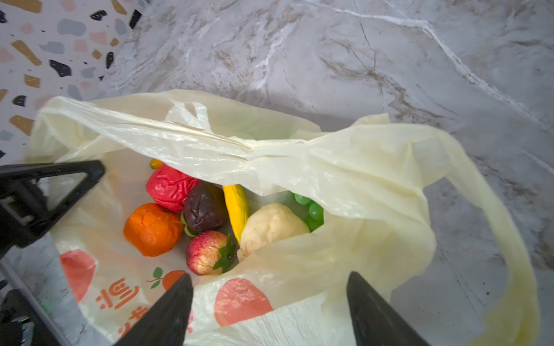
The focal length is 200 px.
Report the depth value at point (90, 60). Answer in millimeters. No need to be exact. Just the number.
524
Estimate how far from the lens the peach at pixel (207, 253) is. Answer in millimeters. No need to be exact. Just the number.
223
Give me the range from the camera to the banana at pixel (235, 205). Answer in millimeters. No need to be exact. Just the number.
241
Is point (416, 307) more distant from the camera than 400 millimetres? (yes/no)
no
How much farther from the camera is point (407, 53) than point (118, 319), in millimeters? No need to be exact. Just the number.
104
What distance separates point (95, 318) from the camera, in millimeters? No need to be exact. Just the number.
178
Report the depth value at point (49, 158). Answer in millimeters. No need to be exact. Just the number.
198
